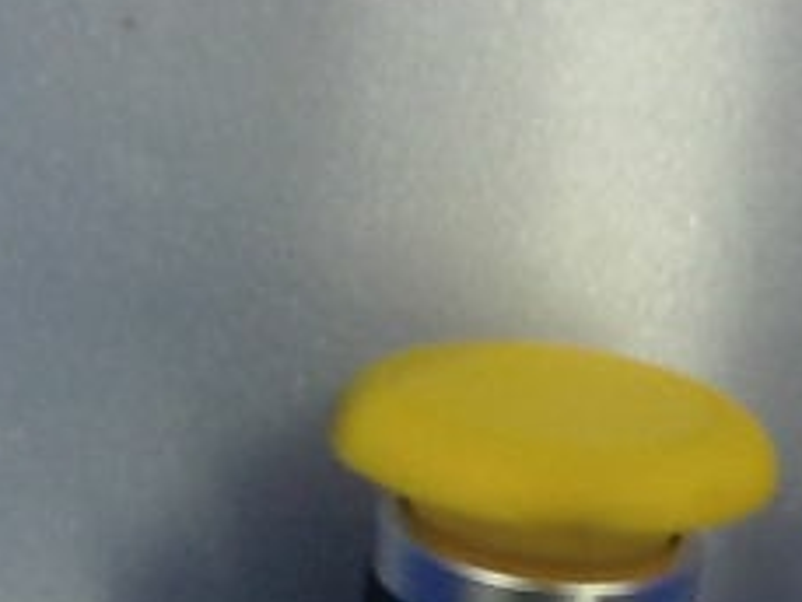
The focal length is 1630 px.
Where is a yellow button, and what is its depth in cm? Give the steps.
Location: (537, 456)
Edges: (333, 438), (776, 479)
Apparent size = √((776 - 333)² + (479 - 438)²) = 445 px
Real size ≈ 4.0 cm
Distance from the camera = focal length · real size / apparent size = 1630 · 4.0 / 445 = 14.7 cm
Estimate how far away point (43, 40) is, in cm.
15.5
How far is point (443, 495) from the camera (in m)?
0.138
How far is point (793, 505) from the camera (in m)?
0.166
